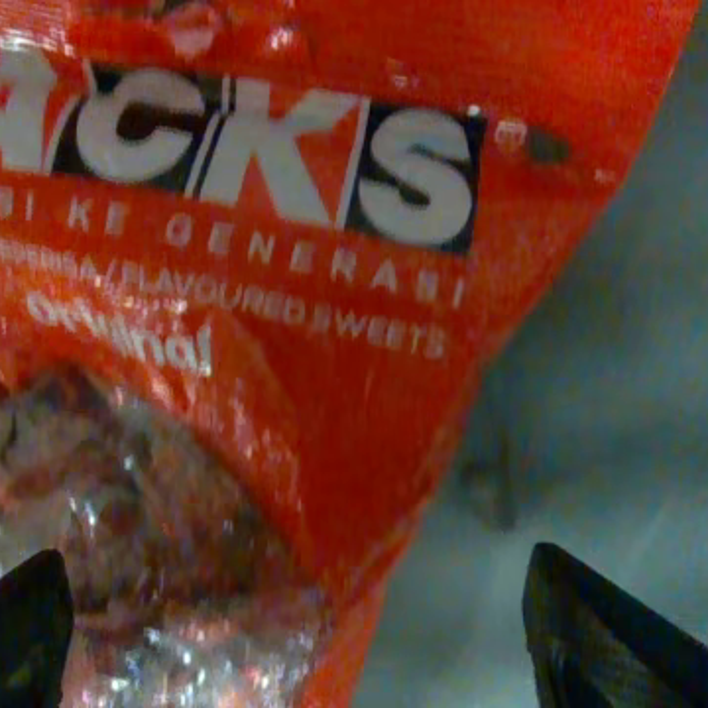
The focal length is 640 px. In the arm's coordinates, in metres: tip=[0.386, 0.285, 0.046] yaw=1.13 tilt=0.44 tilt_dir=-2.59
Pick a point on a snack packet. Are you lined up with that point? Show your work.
Snack packet: at (242, 203)
Spot straight below the gripper: (295, 581)
Gap right in the image ≈ -0.005 m
Gap up in the image ≈ 0.054 m
Image right, in the arm's axes = (cos(yaw), sin(yaw)) = (cos(1.13), sin(1.13)) = (0.427, 0.904)
Image up, in the arm's axes = (-sin(yaw), cos(yaw)) = (-0.904, 0.427)
Move = gap right × image right + gap up × image up = -0.005 × (0.427, 0.904) + 0.054 × (-0.904, 0.427) = (-0.051, 0.019) m
Goal = tip + move = (0.386, 0.285) + (-0.051, 0.019) = (0.335, 0.304) m
Distance to move = √((-0.051)² + 0.019²) = 0.054 m
Lined up (within 0.02 m)? 0.054 ≥ 0.02, so no
